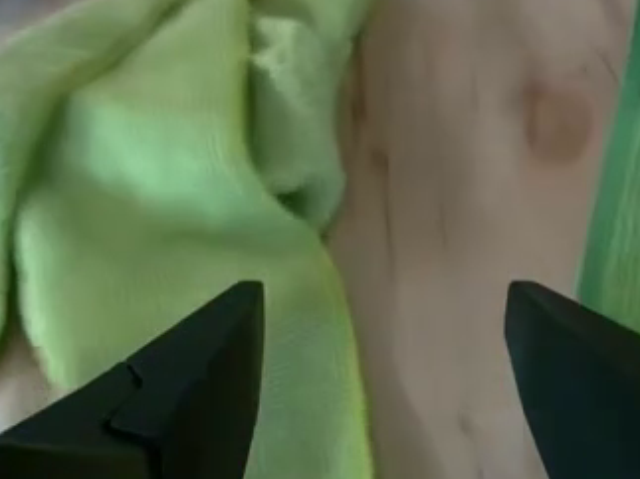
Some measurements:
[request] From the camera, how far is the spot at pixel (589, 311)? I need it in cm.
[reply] The camera is 9.2 cm from the spot at pixel (589, 311).
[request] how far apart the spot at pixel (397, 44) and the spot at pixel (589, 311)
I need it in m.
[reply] I'd say 0.144 m.
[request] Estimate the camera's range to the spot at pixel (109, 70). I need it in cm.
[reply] The spot at pixel (109, 70) sits about 22.2 cm away.
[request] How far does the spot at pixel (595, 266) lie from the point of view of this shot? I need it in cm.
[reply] That's 14.5 cm.
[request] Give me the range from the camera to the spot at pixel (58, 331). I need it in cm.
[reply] 17.1 cm or so.
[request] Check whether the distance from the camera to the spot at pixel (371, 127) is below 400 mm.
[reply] yep
